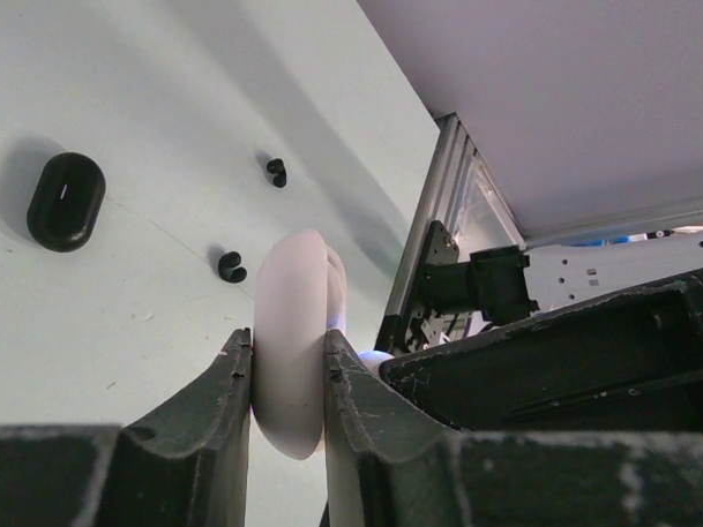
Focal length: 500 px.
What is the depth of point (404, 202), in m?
0.636
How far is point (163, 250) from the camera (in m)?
0.377
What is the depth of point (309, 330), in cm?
13.5
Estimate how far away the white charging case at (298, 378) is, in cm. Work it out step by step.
True size ≈ 6.4 cm
Opposite edges: (296, 459), (302, 232)
Size in pixels = √((302 - 296)² + (459 - 232)²) = 227 px
Distance from the camera = focal length · true size / size in pixels = 500 · 6.4 / 227 = 14.1 cm
